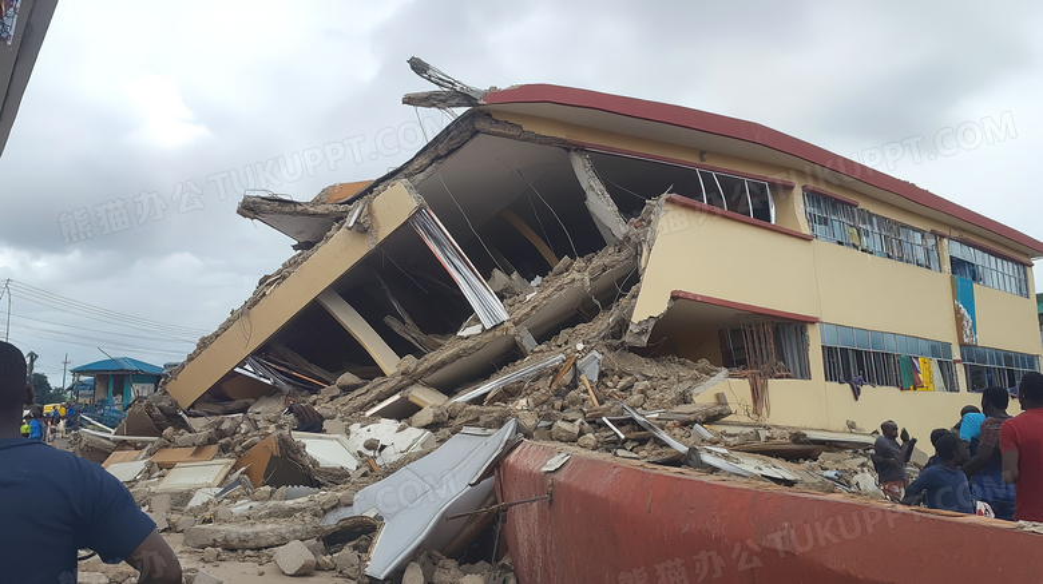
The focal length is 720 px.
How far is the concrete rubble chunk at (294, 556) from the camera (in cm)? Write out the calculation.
Opposite edges: (272, 558), (316, 558)
Real span ≈ 29.1 cm
Apparent span = 316 - 272 = 44 px
Depth = focal length · real span / apparent span = 720 · 29.1 / 44 = 476.2 cm
